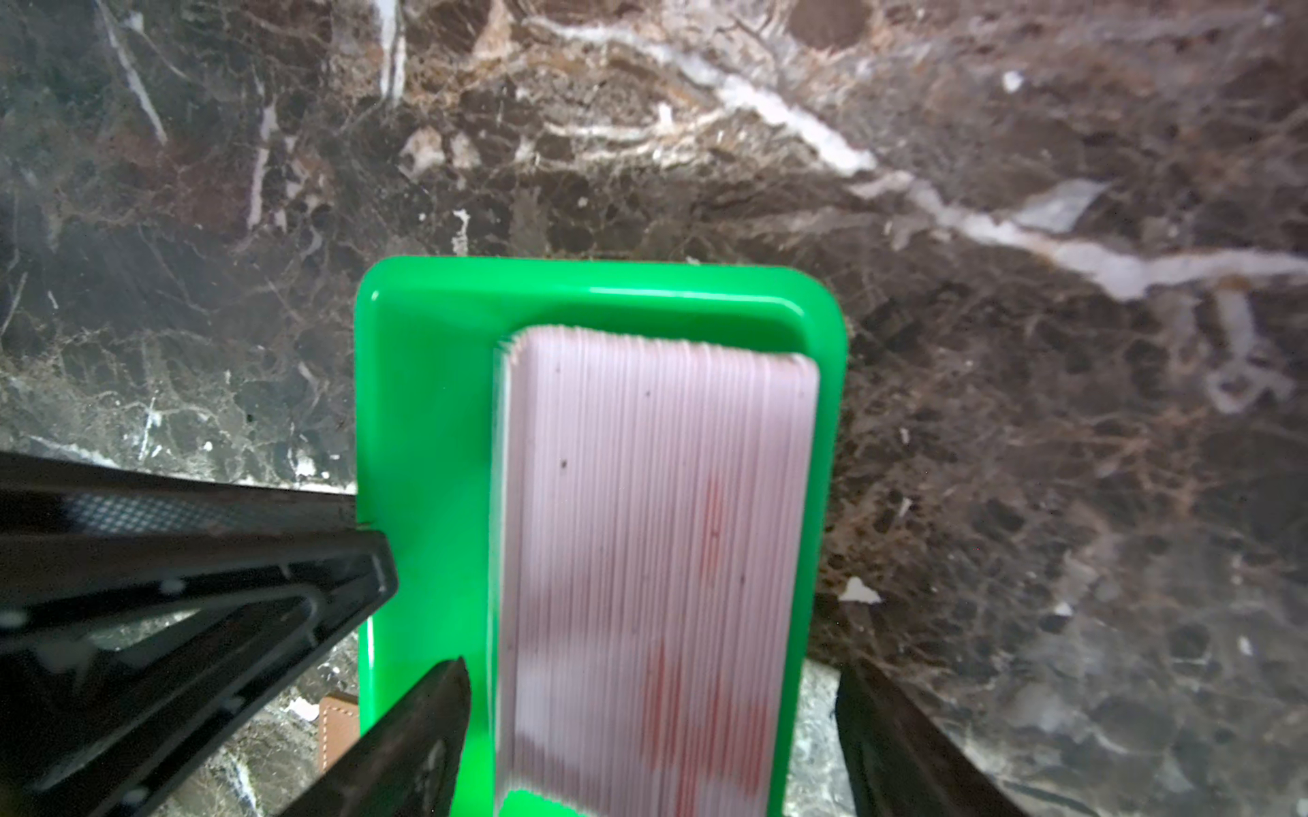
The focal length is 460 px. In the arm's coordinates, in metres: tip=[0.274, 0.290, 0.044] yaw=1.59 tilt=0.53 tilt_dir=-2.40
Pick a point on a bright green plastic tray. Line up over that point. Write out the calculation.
Bright green plastic tray: pixel (438, 310)
Spot straight below the gripper: (643, 687)
Offset right in the image ≈ -0.044 m
Offset up in the image ≈ 0.072 m
Image right, in the arm's axes = (cos(yaw), sin(yaw)) = (cos(1.59), sin(1.59)) = (-0.019, 1.000)
Image up, in the arm's axes = (-sin(yaw), cos(yaw)) = (-1.000, -0.019)
Move = offset right × image right + offset up × image up = -0.044 × (-0.019, 1.000) + 0.072 × (-1.000, -0.019) = (-0.071, -0.045) m
Target = tip + move = (0.274, 0.290) + (-0.071, -0.045) = (0.203, 0.245) m
Distance to move = √((-0.071)² + (-0.045)²) = 0.084 m
Already lined up (within 0.02 m)? 0.084 ≥ 0.02, so no
